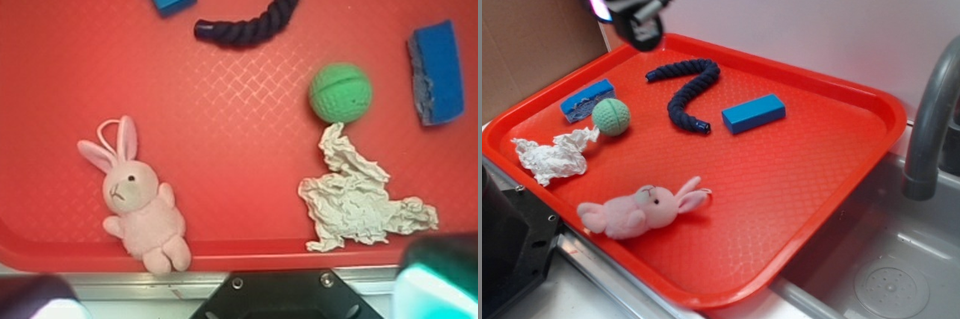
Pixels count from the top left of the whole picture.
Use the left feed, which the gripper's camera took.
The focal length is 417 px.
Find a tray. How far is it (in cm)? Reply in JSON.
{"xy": [54, 96], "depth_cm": 28.6}
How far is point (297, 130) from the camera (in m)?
0.286
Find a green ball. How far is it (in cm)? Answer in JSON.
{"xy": [341, 93], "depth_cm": 26.0}
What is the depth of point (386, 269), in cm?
27.9
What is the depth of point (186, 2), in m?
0.287
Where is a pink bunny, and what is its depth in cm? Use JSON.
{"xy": [136, 197], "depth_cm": 25.0}
